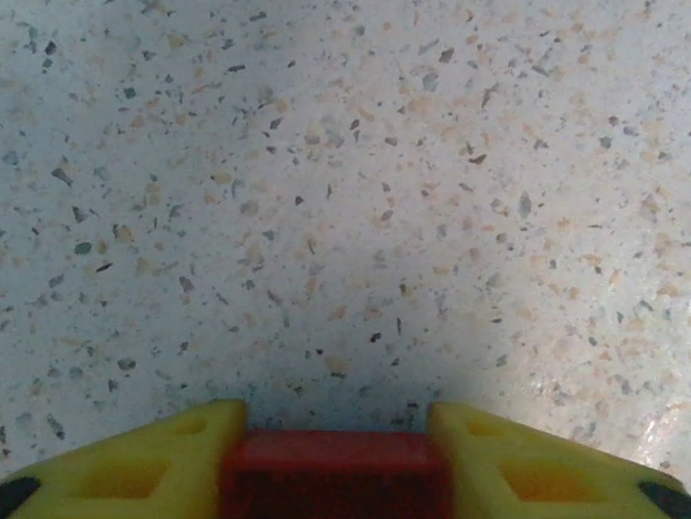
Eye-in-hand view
Input: Estimate the distance from the camera to the red lego located at <335, 497>. Measure in inches. A rough figure will do. Number only.
Output: 3
Input: How far does the camera sit from the spot at <546, 199>? Measure in inches. A rough figure will do. Number only.
Output: 4
Input: Estimate the camera's range to the bench located at <302, 129>. Measure in inches. A rough figure will do. Number only.
Output: 4
Input: How far from the camera would you say the spot at <546, 322> is? Measure in inches. A rough figure will do. Number only.
Output: 4
Input: What is the depth value of the spot at <100, 1>? Measure in inches. A rough figure will do. Number only.
Output: 4
Input: In this picture, how far from the camera is the spot at <91, 322>? Measure in inches. A rough figure will do. Number only.
Output: 4
Input: Distance of the spot at <577, 22> from the lens? Measure in inches. A rough figure will do. Number only.
Output: 4
